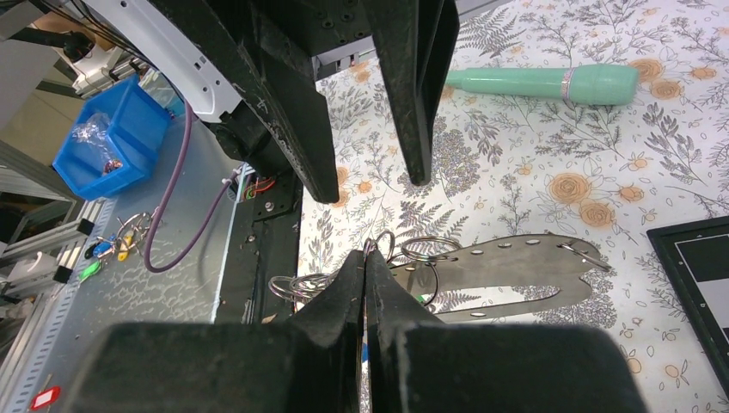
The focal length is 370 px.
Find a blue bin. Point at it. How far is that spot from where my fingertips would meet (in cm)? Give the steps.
Where the fingertips would meet: at (366, 256), depth: about 14.9 cm
Blue bin: at (137, 115), depth: about 77.6 cm
Ahead = object depth - fingertip depth = 77.6 - 14.9 = 62.7 cm
Right of the fingertips: about -48.4 cm
Down from the fingertips: about -21.8 cm
Straight-line distance = sqrt(ahead^2 + right^2 + down^2) = sqrt(62.7^2 + (-48.4)^2 + (-21.8)^2) = 82.2 cm
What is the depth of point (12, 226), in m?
2.31
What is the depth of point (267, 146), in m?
0.55
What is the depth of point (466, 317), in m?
0.37
